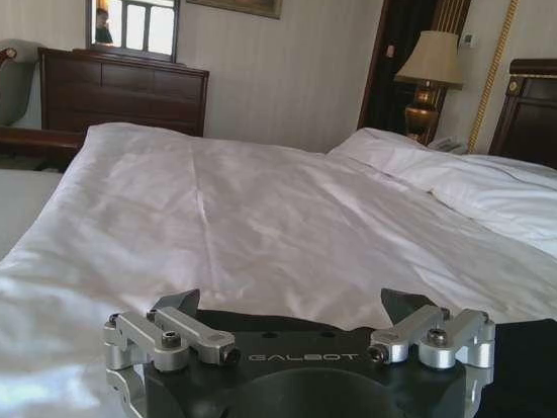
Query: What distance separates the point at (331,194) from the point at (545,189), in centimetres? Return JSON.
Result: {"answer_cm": 55.1}
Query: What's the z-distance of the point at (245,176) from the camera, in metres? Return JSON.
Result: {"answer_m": 1.129}
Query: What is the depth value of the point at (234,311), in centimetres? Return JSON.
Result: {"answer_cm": 50.9}
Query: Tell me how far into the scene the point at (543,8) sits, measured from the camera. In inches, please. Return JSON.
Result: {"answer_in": 84.1}
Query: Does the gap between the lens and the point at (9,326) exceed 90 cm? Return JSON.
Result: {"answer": false}
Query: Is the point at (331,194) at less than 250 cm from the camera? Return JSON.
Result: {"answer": true}
